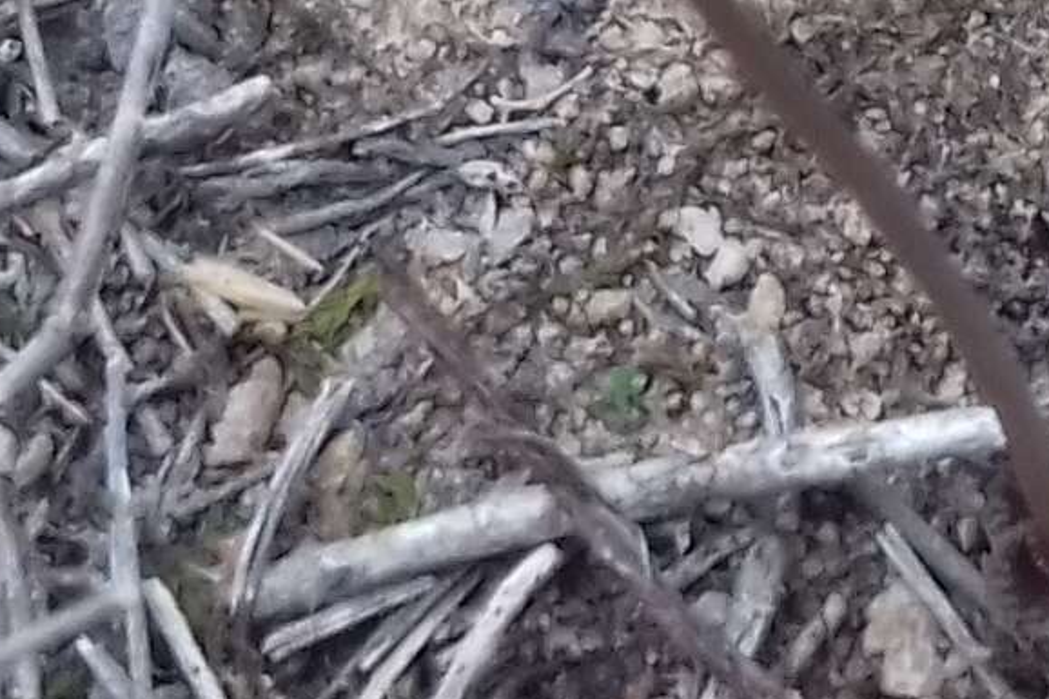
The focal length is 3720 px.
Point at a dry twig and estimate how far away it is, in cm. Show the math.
Location: (625, 496)
Endpoints: (262, 583), (993, 420)
Size in the image = sqrt((993 - 262)**2 + (583 - 420)**2) = 749 px
Physical size ~ 3.7 cm
Distance = focal length * physical size / size in the image = 3720 * 3.7 / 749 = 18.4 cm
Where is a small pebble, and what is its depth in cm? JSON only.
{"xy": [901, 645], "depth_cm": 18.4}
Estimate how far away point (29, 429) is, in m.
0.183
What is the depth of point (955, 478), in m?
0.187
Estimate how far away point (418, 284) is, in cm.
19.0
